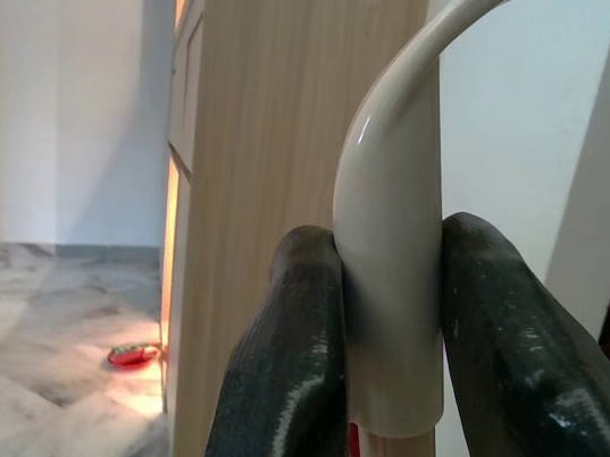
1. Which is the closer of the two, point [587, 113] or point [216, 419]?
point [216, 419]
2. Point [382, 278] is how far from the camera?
8.2 centimeters
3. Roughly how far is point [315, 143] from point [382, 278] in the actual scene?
87.1 centimeters
